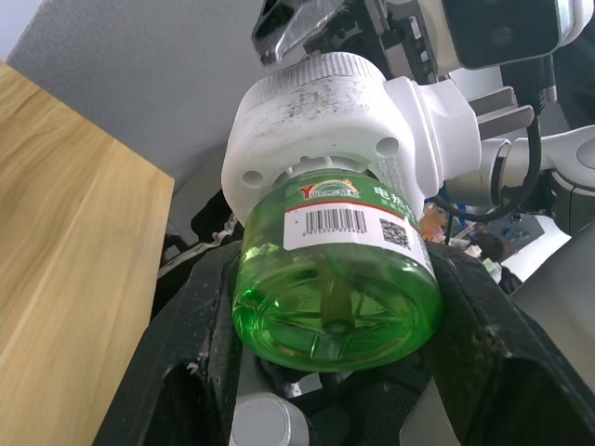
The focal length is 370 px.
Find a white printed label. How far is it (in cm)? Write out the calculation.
Position in the image: (323, 223)
Endpoints: (284, 220), (424, 244)
Apparent size = sqrt((424 - 284)^2 + (244 - 220)^2) = 142 px
Physical size ≈ 2.8 cm
Distance from the camera = focal length * physical size / apparent size = 370 * 2.8 / 142 = 7.3 cm
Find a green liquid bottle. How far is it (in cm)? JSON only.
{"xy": [337, 295], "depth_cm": 6.9}
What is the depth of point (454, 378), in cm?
6.9
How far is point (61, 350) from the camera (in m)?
0.273
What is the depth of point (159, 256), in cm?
42.9
